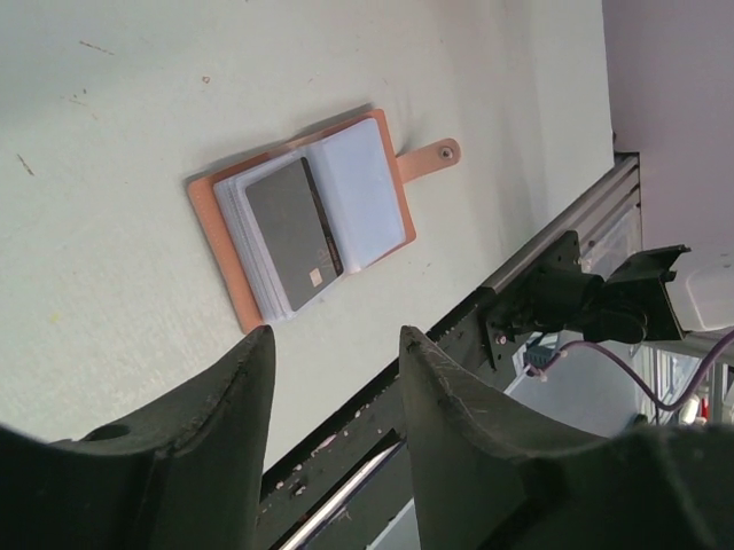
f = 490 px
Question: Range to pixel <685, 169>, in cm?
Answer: 68.7 cm

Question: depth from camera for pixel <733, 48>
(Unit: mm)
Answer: 586 mm

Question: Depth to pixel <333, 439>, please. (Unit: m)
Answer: 0.375 m

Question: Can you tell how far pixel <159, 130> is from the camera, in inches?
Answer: 10.2 in

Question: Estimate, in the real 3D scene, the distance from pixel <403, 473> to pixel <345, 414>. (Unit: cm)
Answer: 9.7 cm

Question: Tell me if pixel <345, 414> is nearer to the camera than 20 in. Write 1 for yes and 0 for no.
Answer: 1

